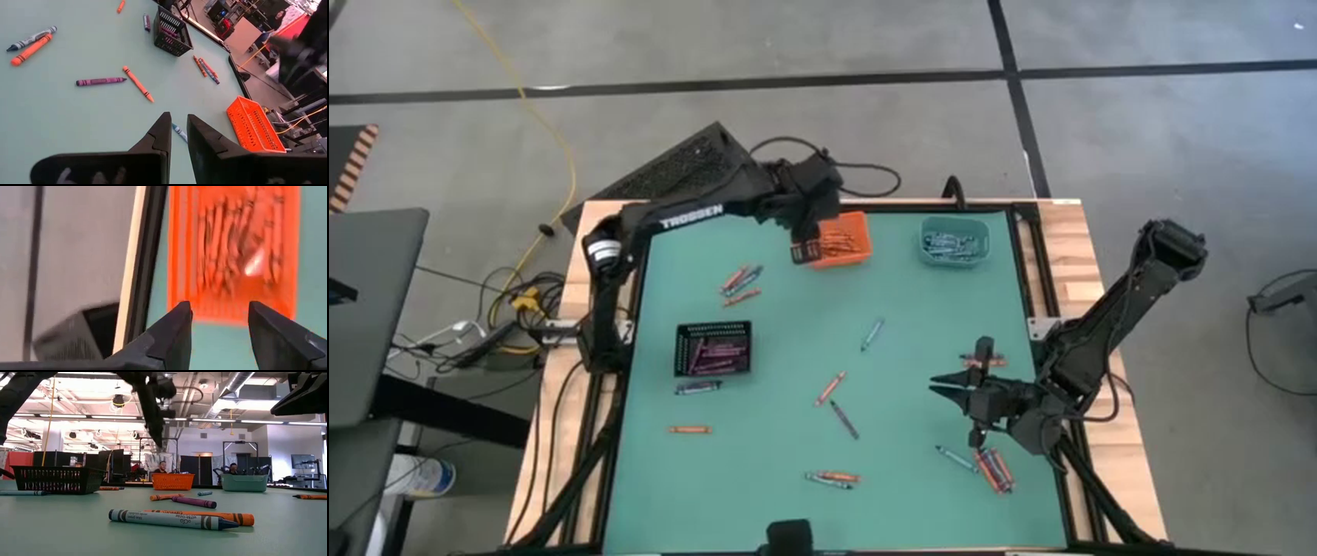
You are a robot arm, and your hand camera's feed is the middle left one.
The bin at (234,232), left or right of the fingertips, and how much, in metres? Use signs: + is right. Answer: +0.030
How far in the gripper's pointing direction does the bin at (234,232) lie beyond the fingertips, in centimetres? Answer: 17.0
